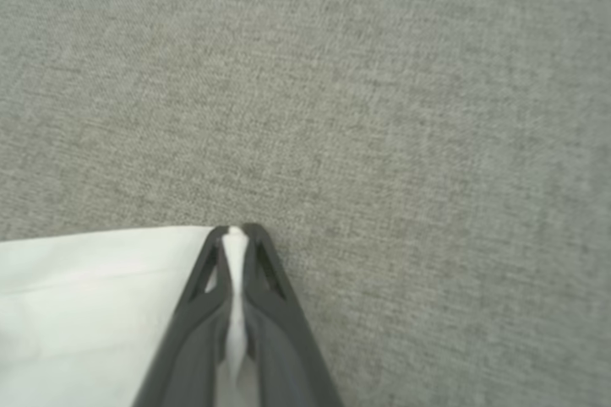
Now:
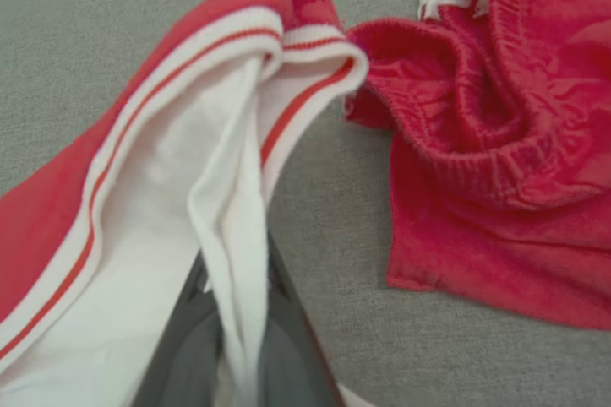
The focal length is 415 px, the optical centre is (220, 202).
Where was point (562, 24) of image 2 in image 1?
out of view
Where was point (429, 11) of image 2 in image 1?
out of view
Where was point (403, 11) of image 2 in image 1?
out of view
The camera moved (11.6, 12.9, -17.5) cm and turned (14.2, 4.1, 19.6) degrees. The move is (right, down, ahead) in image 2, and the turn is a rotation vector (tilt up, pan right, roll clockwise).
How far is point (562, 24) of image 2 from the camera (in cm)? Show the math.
In image 1: out of view, so can't triangulate
Depth by eye: about 16.0 cm
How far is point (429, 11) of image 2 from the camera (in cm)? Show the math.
In image 1: out of view, so can't triangulate
Depth by eye: about 18.7 cm
